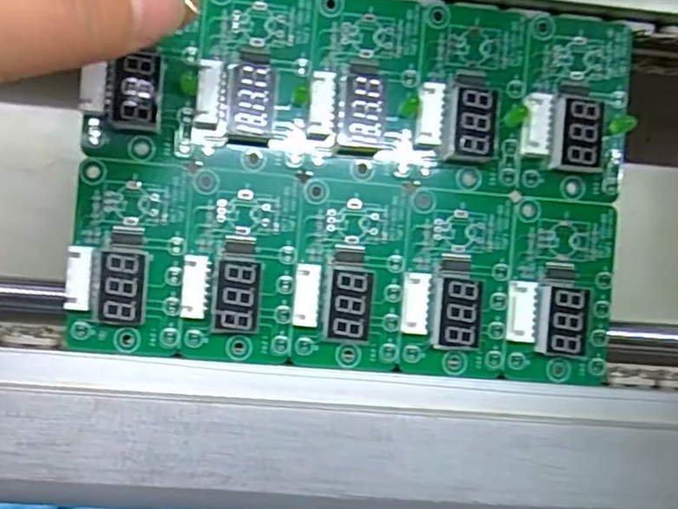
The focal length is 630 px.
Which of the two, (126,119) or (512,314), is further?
(512,314)

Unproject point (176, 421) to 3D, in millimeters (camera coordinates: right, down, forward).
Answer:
(-50, 52, 188)

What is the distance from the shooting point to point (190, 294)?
19.7 centimetres

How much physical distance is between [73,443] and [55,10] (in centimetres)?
12.4

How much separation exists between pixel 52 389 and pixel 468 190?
0.494ft

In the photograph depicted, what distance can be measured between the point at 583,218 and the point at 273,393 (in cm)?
12.3

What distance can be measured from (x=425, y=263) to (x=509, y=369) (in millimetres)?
47

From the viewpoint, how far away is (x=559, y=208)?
0.754ft

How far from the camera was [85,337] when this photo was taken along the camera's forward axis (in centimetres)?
19.5

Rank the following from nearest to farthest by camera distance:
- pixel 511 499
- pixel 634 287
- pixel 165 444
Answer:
pixel 165 444 < pixel 511 499 < pixel 634 287

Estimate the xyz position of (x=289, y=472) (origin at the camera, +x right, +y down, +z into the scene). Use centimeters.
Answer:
(-1.6, 6.9, 19.5)

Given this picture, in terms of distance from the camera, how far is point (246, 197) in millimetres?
208

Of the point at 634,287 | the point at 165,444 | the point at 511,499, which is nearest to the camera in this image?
the point at 165,444

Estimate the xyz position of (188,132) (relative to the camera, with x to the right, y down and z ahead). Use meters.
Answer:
(-0.050, -0.040, 0.204)

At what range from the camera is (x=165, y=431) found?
18.8 cm

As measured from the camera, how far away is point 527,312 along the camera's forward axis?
221mm

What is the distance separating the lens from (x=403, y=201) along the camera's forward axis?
21.9cm

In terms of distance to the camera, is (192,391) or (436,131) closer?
(192,391)

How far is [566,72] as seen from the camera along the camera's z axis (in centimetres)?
23.2

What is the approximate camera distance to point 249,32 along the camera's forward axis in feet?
0.691

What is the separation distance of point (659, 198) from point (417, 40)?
0.767 feet

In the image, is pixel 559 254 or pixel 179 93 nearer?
pixel 179 93
